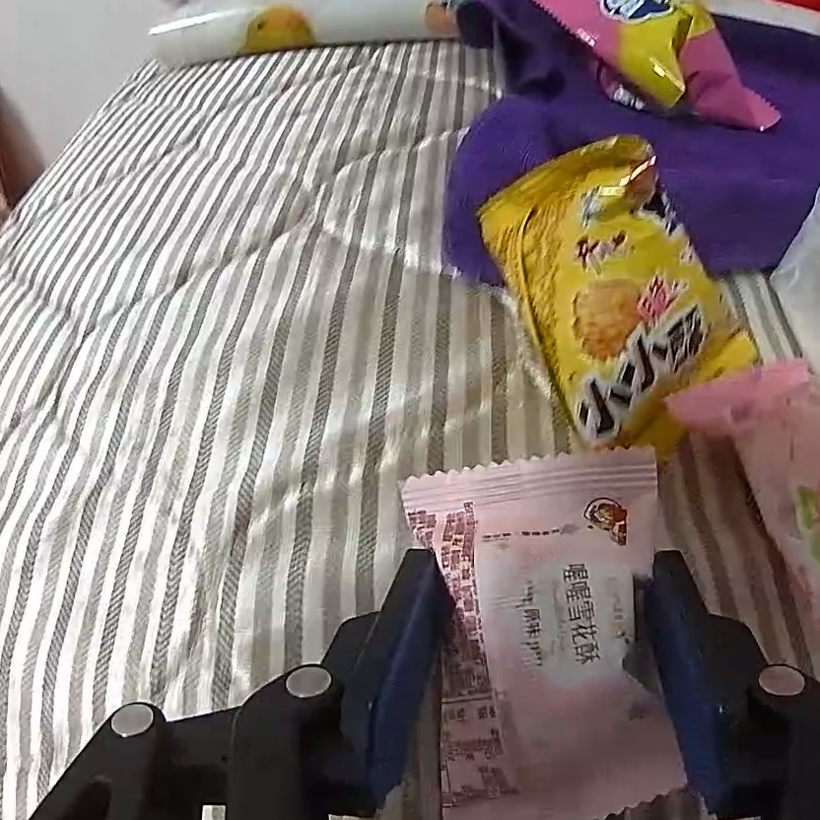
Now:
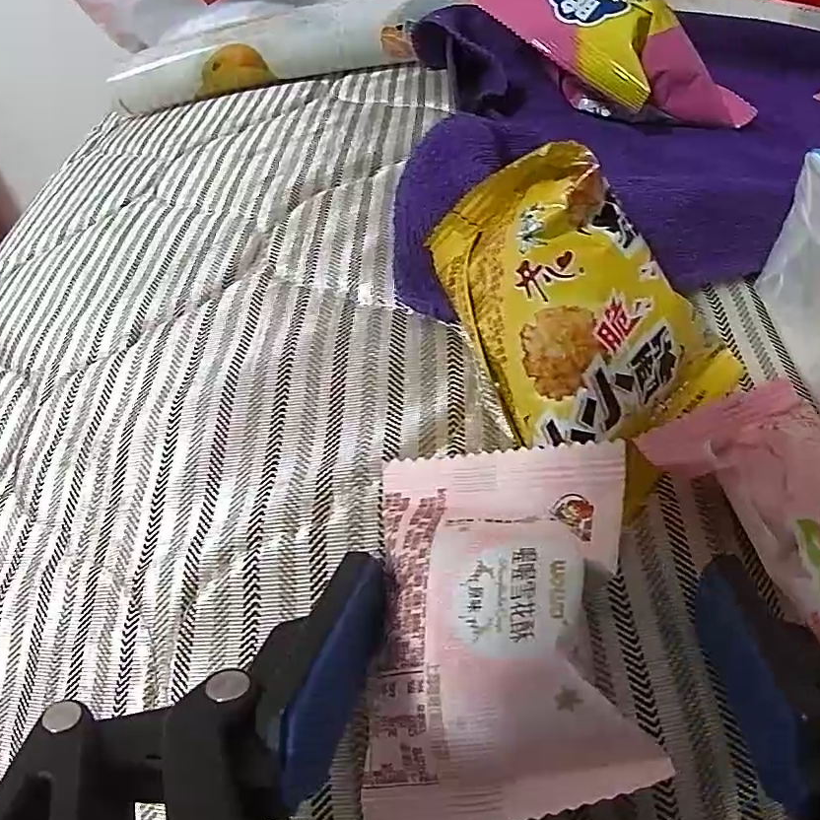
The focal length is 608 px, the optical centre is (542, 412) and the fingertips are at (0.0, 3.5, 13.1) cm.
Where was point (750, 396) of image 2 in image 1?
[767, 372]
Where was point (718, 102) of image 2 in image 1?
[746, 104]
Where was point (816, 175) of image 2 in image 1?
out of view
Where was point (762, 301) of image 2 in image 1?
[776, 291]
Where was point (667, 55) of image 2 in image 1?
[703, 57]
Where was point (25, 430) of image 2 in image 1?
[66, 362]
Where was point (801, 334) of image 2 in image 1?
[811, 323]
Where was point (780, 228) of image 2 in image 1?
[798, 227]
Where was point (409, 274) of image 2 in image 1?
[459, 240]
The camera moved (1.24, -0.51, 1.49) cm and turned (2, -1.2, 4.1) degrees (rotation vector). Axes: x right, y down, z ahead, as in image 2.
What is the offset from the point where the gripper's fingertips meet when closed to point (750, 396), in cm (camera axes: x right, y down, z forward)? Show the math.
Same point in image 1: (767, 372)
Lens distortion: too large to triangulate
Depth by eye ≈ 13.7 cm
Right of the camera ≈ 4.9 cm
Down from the camera ≈ -0.4 cm
Offset = (right, down, depth) - fingertips = (4.9, -0.4, 13.7) - (0.0, 3.5, 13.1) = (4.9, -3.9, 0.6) cm
If I closed now, would that point be between the fingertips? no
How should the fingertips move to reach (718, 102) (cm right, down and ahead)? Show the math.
Same point in image 1: (746, 104)
Lens distortion: too large to triangulate
Depth by eye ≈ 23.8 cm
Right of the camera ≈ 7.9 cm
Down from the camera ≈ -13.9 cm
Offset = (right, down, depth) - fingertips = (7.9, -13.9, 23.8) - (0.0, 3.5, 13.1) = (7.9, -17.4, 10.7) cm
If I closed now, would that point be between the fingertips? no
